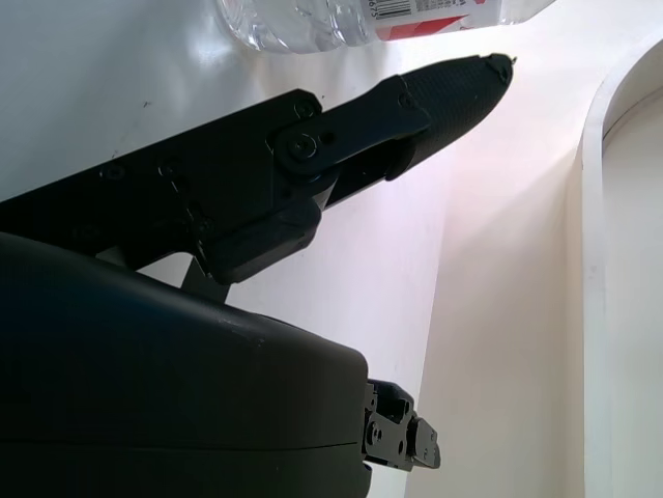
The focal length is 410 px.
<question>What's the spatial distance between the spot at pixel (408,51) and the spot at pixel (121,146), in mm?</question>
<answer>398</answer>
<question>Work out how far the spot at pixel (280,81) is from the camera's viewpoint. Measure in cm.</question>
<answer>22.3</answer>
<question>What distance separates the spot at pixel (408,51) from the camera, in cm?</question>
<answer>45.4</answer>
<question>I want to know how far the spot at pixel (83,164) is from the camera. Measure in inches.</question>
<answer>5.0</answer>
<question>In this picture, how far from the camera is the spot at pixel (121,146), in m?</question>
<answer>0.138</answer>
